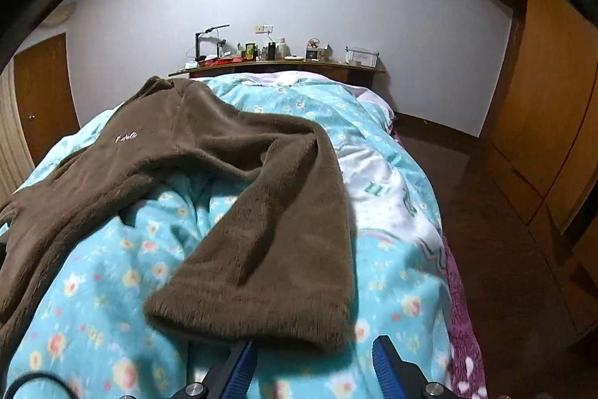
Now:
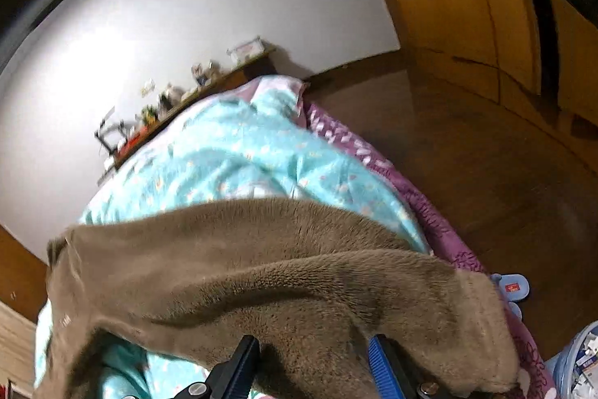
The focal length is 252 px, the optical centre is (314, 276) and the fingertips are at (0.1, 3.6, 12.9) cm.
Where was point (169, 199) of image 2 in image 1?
[307, 118]
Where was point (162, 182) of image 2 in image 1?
[302, 105]
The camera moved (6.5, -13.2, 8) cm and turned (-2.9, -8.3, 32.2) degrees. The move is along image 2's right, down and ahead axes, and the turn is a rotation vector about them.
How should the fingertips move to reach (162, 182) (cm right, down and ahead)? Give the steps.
In image 1: (302, 105)
Lens distortion: too large to triangulate
Estimated depth: about 24.8 cm
Right of the camera: about -18.5 cm
Down from the camera: about -11.4 cm
Offset = (right, down, depth) - fingertips = (-18.5, -11.4, 24.8) - (0.1, 3.6, 12.9) = (-18.6, -15.0, 11.9) cm
Between the fingers? no
